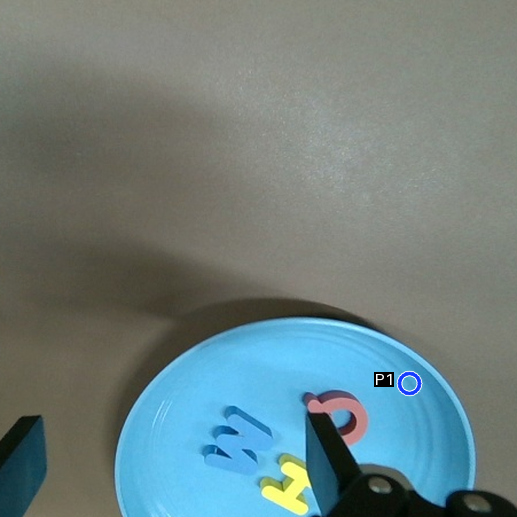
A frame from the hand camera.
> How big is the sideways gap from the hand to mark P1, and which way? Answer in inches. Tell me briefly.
I'd say 4.9 inches right.
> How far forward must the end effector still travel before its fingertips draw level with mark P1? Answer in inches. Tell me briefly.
I'd say 3.0 inches.
